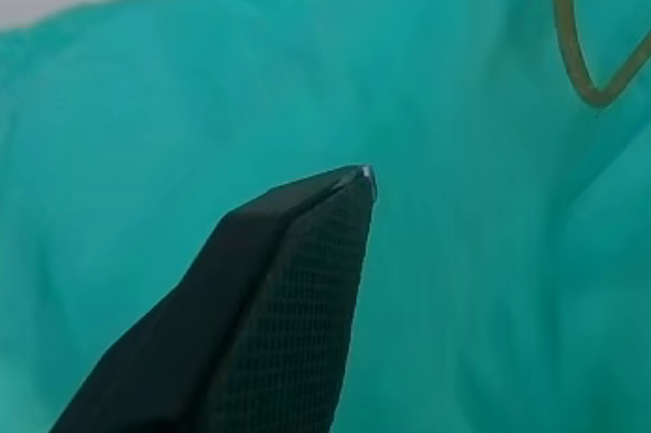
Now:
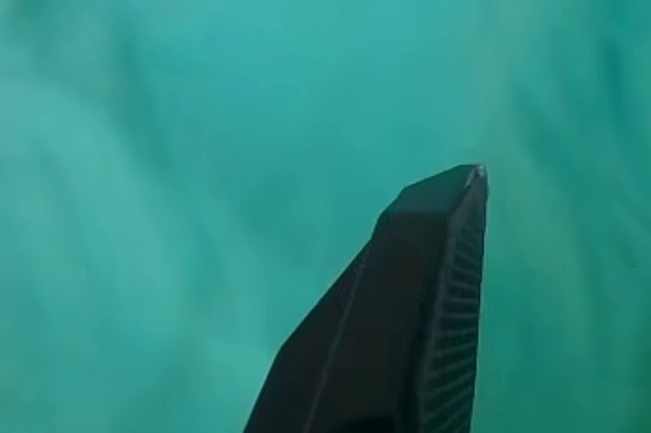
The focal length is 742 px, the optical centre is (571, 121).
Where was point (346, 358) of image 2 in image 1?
on the gripper
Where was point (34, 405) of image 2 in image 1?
out of view
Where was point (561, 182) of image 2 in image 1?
out of view
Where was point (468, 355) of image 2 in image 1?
on the gripper
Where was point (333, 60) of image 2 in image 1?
hidden
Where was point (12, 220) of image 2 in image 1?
out of view
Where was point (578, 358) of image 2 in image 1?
out of view
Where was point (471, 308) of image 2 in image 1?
on the gripper
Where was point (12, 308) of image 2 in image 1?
out of view
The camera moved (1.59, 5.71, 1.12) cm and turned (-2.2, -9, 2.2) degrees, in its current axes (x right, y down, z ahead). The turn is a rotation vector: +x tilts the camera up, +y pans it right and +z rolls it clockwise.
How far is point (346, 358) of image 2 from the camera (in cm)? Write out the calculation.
Match in image 1: it moves with the camera, so can't triangulate
Estimated depth ≈ 6.5 cm
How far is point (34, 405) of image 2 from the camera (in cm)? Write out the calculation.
Match in image 1: out of view, so can't triangulate
Estimated depth ≈ 15.8 cm
